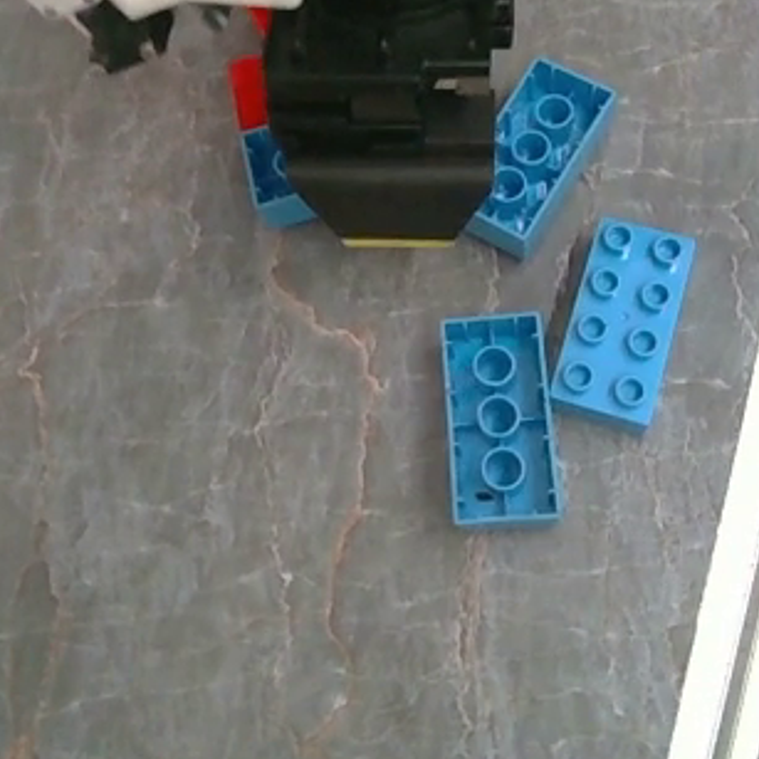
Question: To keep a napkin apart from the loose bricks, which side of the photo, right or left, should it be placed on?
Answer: left

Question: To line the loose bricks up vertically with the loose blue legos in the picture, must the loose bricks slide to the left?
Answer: yes

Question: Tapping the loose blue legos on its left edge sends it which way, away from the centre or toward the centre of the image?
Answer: away from the centre

